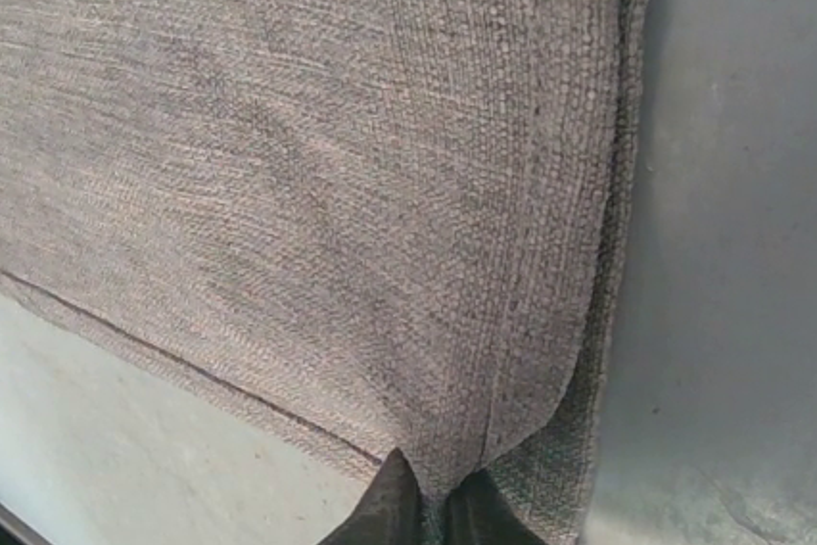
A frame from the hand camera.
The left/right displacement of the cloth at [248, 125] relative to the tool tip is 0.029 metres left.
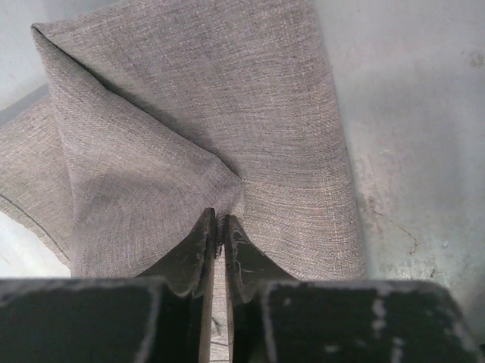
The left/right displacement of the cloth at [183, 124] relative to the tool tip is 0.018 metres left.
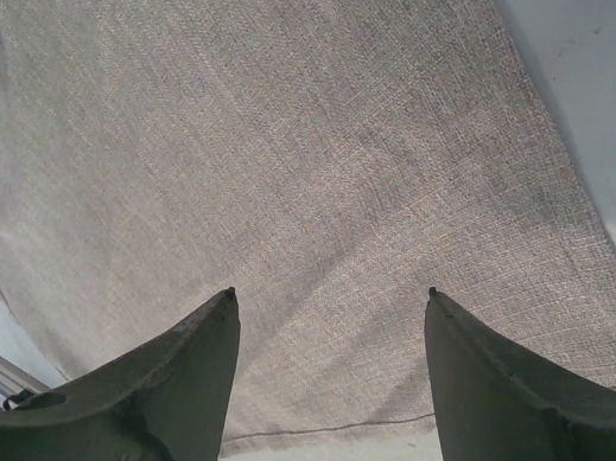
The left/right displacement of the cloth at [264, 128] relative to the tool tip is 0.026 metres left.
